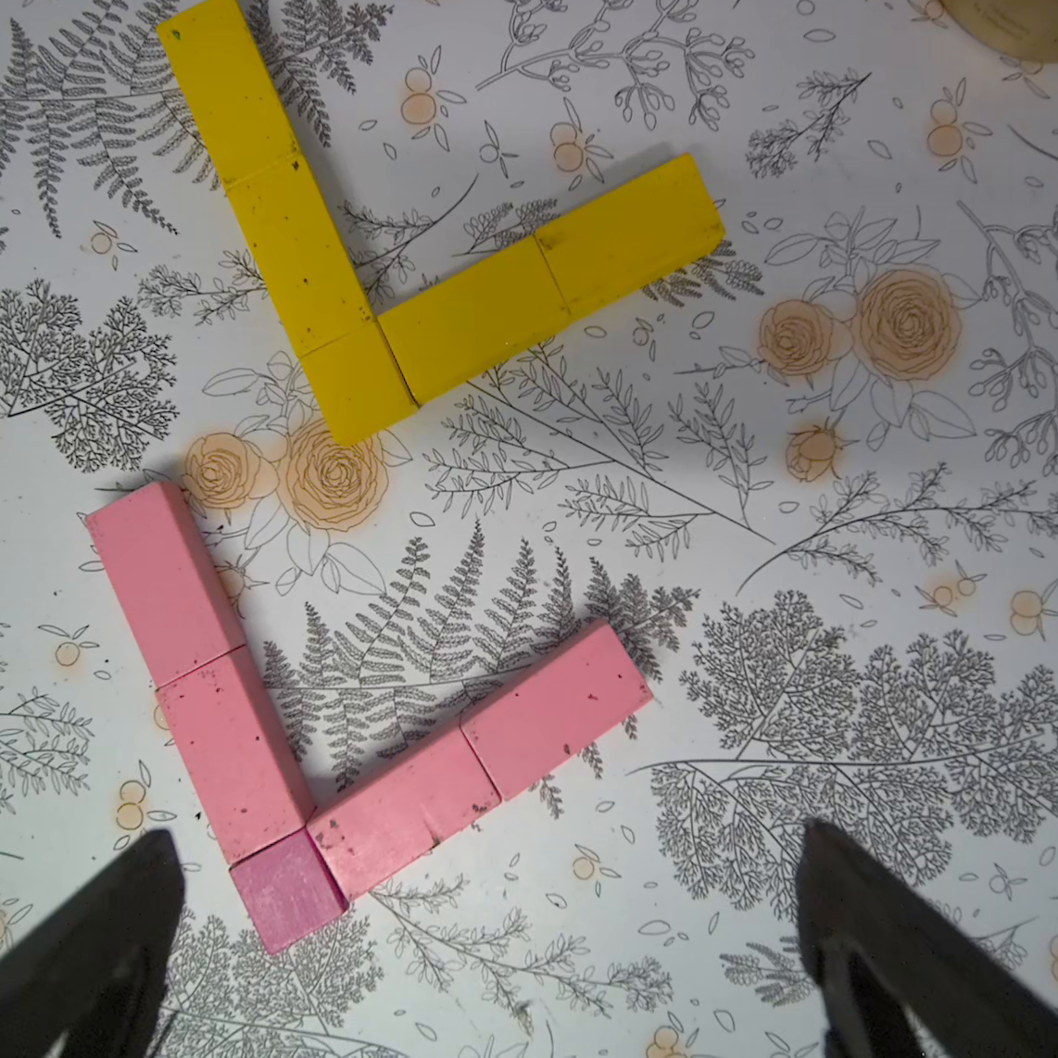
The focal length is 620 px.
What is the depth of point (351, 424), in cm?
21.7
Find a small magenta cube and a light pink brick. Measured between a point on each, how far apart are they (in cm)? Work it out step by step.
Small magenta cube: at (285, 882), depth ~ 21.1 cm
Light pink brick: at (144, 531), depth ~ 21.5 cm
Difference in the image plane ~ 12.1 cm
Depth difference = 21.5 - 21.1 = 0.4 cm
Straight-line distance = sqrt(difference in the image plane**2 + depth difference**2) = sqrt(12.1**2 + 0.4**2) = 12.1 cm
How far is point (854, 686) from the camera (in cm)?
22.8
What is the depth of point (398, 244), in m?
0.233
